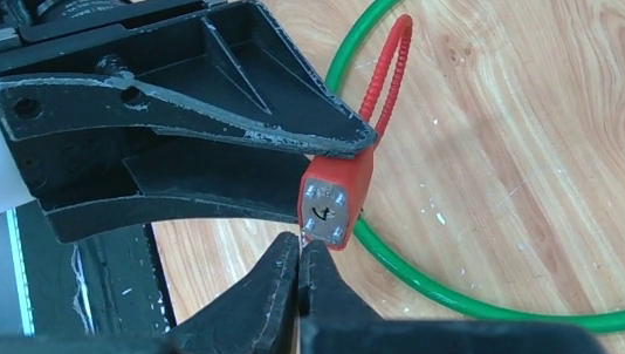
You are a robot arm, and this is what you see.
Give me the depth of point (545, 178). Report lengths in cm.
33.0 cm

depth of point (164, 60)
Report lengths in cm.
18.9 cm

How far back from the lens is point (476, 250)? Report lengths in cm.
33.1 cm

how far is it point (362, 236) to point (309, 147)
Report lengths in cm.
18.9 cm

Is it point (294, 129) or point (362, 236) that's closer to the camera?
point (294, 129)

